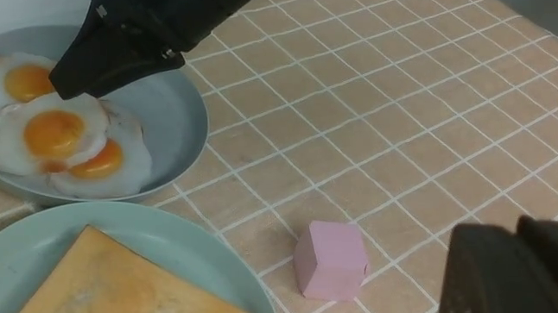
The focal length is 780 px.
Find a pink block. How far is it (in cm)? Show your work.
Pixel: (328, 256)
Opposite edges: (328, 299), (333, 222)
Size in the image = sqrt((333 - 328)^2 + (299 - 222)^2) = 77 px
Physical size ≈ 4.8 cm
Distance = focal length * physical size / size in the image = 780 * 4.8 / 77 = 48.6 cm
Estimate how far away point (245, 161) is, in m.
0.585
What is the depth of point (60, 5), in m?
0.653
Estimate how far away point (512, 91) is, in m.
0.736
